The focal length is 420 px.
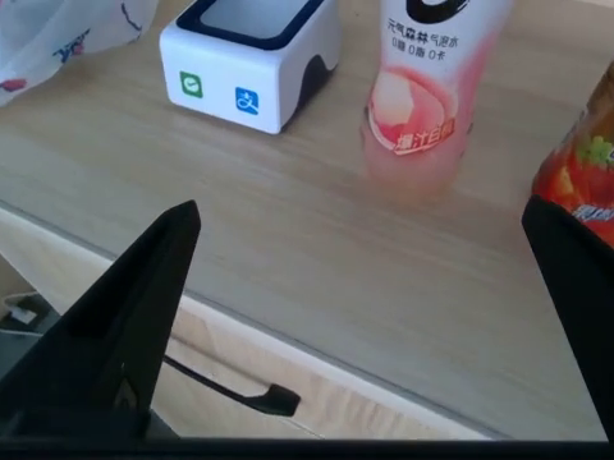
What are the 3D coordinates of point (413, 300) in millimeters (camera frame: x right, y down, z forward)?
(58, 38, 220)

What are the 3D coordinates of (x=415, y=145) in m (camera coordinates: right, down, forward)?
(0.059, -0.046, 0.223)

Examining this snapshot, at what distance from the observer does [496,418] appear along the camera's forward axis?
7.15 inches

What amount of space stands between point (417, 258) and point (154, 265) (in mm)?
175

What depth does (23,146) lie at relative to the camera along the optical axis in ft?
0.987

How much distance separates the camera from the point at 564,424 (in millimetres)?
180

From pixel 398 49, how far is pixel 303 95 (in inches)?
5.02

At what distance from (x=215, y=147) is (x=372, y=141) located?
116 mm

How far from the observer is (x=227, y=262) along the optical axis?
9.31 inches

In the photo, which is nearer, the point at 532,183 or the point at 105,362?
the point at 105,362

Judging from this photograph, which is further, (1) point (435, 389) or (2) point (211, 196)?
(2) point (211, 196)

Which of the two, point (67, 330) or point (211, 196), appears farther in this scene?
point (211, 196)

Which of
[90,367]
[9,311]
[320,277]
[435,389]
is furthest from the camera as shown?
[9,311]

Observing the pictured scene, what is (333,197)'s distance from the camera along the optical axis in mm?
266

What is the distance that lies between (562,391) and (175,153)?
10.59 inches

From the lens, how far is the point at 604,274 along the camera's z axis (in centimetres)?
8.6

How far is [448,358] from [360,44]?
0.982ft

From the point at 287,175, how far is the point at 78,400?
22.5 centimetres

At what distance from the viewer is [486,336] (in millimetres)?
207

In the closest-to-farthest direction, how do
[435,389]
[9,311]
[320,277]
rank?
[435,389] < [320,277] < [9,311]

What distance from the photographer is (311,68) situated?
1.008ft

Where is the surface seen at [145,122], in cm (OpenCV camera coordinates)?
(-11.9, -8.0, 31.5)

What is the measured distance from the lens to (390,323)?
0.211 metres
